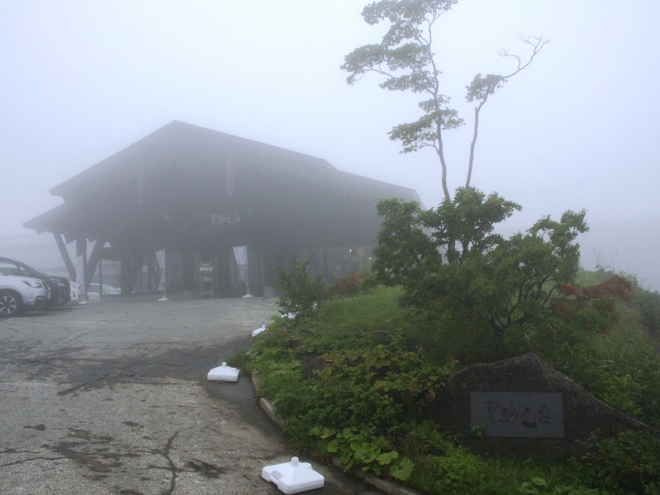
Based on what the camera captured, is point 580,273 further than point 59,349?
Yes

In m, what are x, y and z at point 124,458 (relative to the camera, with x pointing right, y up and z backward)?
(-1.97, -2.03, -4.81)

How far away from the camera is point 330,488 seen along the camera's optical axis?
15.6ft

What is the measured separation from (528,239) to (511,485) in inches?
116

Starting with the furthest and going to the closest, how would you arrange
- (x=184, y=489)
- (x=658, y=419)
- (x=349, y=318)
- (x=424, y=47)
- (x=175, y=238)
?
(x=175, y=238), (x=424, y=47), (x=349, y=318), (x=658, y=419), (x=184, y=489)

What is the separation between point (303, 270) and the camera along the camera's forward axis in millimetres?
9911

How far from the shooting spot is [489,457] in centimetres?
518

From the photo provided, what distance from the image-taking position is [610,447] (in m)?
4.64

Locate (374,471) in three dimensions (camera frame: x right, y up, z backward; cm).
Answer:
(43, -216, -489)

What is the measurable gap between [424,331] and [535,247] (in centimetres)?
204

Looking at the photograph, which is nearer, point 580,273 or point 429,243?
point 429,243

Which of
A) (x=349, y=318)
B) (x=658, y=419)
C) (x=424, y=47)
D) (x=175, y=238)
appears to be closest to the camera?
(x=658, y=419)

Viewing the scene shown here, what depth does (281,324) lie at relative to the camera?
30.9 ft

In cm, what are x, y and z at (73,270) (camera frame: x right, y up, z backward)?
(-1236, -109, -2406)

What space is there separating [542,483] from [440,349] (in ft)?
7.34

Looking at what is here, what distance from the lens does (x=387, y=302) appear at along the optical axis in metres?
9.80

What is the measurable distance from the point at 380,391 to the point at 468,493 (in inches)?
60.9

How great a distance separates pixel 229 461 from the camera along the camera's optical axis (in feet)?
16.7

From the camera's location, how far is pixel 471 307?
622cm

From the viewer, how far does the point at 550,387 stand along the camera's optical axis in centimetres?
534

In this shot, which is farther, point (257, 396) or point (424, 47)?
point (424, 47)

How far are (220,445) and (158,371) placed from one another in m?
3.19

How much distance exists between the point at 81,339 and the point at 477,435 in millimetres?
8492
